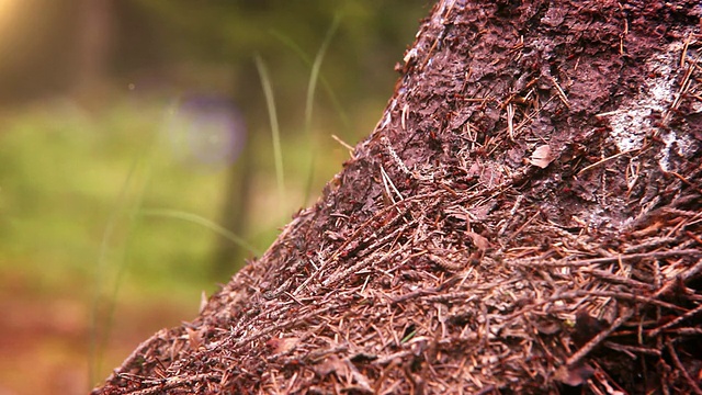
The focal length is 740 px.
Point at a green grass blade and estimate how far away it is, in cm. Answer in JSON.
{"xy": [273, 127], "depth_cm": 66.3}
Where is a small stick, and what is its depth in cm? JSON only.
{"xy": [598, 339], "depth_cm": 39.6}
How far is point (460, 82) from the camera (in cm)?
49.2
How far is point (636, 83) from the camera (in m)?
0.453
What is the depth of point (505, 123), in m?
0.474
